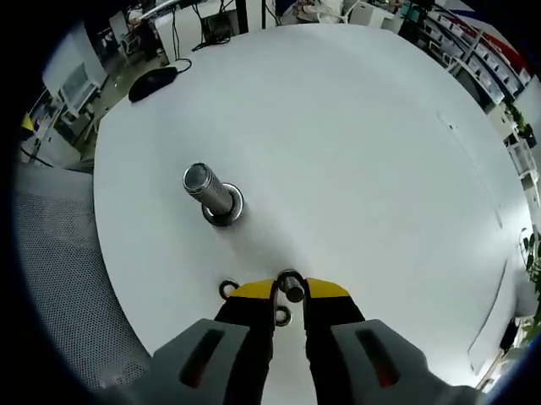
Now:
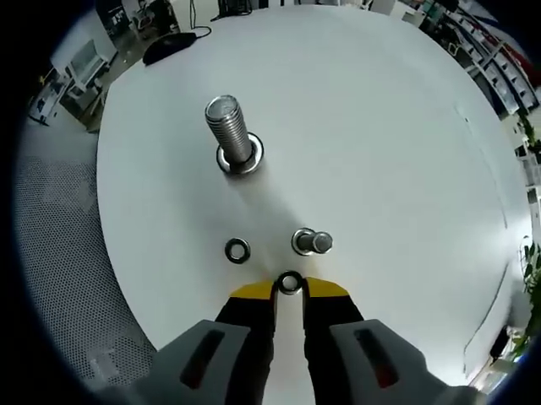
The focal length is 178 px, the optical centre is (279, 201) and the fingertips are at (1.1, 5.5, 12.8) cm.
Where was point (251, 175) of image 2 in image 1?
[235, 223]
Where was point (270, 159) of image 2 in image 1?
[252, 203]
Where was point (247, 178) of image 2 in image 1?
[232, 225]
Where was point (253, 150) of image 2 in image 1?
[234, 202]
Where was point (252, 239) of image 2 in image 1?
[241, 280]
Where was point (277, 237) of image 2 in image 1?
[266, 274]
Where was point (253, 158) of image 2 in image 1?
[235, 209]
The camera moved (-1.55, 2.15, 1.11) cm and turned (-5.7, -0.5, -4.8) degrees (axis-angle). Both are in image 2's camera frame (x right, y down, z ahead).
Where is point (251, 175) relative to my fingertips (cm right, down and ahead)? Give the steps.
Match in image 1: (235, 223)
Lens distortion: small
With the camera's turn undone = (235, 223) rotated by (5.7, 0.5, 4.8) degrees = (236, 202)
Disparity in y = 202 - 175 = 27 px
Pixels from centre = 202 - 201 = 1 px
Depth = (focal length · move down - pixels from centre · move ahead) / disparity = (178 · 2.15 - 1 · 1.11) / 27 = (382.7 - 1.11) / 27 = 381.59 / 27 = 14.1 cm
Right of the camera = (x - centre x) · depth / focal length = (251 - 279) · 14.1 / 178 = -2.2 cm
Down from the camera = (y - centre y) · depth / focal length = (175 - 201) · 14.1 / 178 = -2.1 cm
From the fingertips = (right, down, depth) - fingertips = (-2.2, -2.1, 14.1) - (1.1, 5.5, 12.8) = (-3.3, -7.6, 1.3) cm
If I closed now, would that point be between the fingertips? no
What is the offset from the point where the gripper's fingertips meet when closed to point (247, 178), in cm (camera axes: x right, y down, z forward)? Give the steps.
Match in image 1: (232, 225)
Lens distortion: small
With the camera's turn undone = (232, 225) rotated by (5.7, 0.5, 4.8) degrees = (233, 203)
Disparity in y = 203 - 178 = 25 px
Pixels from centre = 203 - 201 = 2 px
Depth = (focal length · move down - pixels from centre · move ahead) / disparity = (178 · 2.15 - 2 · 1.11) / 25 = (382.7 - 2.22) / 25 = 380.48 / 25 = 15.2 cm
Right of the camera = (x - centre x) · depth / focal length = (247 - 279) · 15.2 / 178 = -2.7 cm
Down from the camera = (y - centre y) · depth / focal length = (178 - 201) · 15.2 / 178 = -2.0 cm
From the fingertips = (right, down, depth) - fingertips = (-2.7, -2.0, 15.2) - (1.1, 5.5, 12.8) = (-3.8, -7.5, 2.4) cm
If I closed now, would that point be between the fingertips? no
